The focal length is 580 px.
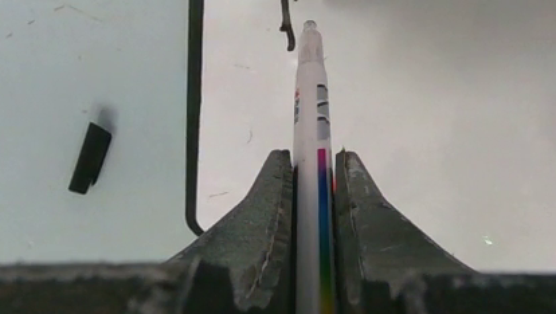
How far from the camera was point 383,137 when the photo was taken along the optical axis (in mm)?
254

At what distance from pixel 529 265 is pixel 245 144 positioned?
0.524ft

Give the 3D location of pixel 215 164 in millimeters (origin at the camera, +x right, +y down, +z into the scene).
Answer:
(-29, 3, 281)

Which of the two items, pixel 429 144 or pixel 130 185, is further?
pixel 130 185

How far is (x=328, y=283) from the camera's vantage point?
0.325ft

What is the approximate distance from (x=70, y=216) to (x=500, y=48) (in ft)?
0.86

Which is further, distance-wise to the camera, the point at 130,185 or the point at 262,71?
the point at 130,185

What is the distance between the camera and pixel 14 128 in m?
0.36

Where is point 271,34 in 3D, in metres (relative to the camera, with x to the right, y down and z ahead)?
(-0.002, -0.049, 0.226)

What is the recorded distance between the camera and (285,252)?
94mm

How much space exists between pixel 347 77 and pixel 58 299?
0.682 ft

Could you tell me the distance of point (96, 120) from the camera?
14.01 inches

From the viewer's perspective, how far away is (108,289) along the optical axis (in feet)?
0.12

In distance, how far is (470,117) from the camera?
0.24 meters

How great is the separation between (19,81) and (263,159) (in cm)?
17.8

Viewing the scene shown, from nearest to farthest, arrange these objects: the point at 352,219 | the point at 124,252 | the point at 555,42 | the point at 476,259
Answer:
the point at 352,219, the point at 555,42, the point at 476,259, the point at 124,252

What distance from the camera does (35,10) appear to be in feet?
1.18

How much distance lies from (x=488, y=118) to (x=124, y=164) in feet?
0.71

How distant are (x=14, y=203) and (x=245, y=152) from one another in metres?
0.17

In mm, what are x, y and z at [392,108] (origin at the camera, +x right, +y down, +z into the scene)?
(49, -21, 242)

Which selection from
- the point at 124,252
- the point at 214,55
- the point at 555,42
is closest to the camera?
the point at 555,42

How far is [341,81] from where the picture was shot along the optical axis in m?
0.24

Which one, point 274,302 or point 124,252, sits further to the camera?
point 124,252
